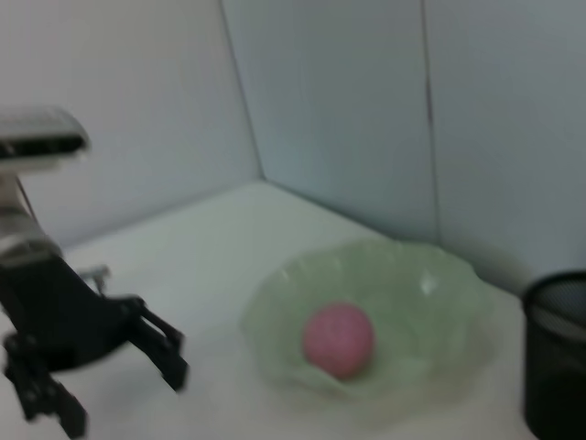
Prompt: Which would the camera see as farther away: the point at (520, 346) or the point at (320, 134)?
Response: the point at (320, 134)

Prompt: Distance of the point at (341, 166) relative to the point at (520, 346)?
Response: 36.6 cm

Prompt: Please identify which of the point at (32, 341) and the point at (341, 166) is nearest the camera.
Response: the point at (32, 341)

